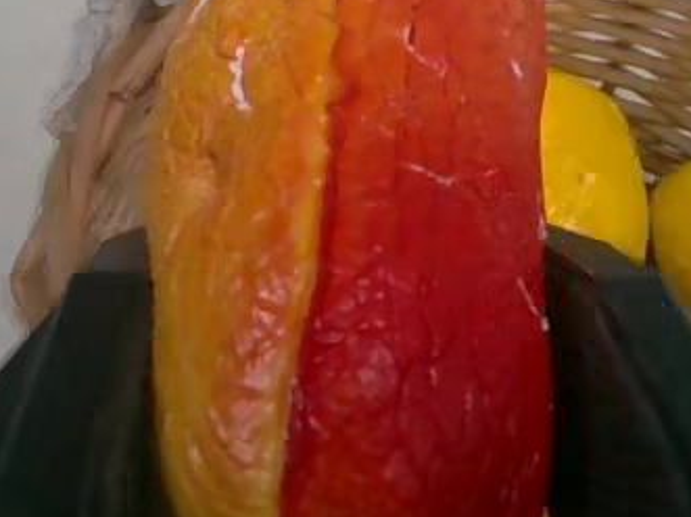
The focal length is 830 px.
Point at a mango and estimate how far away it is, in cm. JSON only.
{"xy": [358, 413], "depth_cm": 6.2}
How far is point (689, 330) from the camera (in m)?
0.066
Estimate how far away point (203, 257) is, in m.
0.069
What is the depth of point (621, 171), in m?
0.199
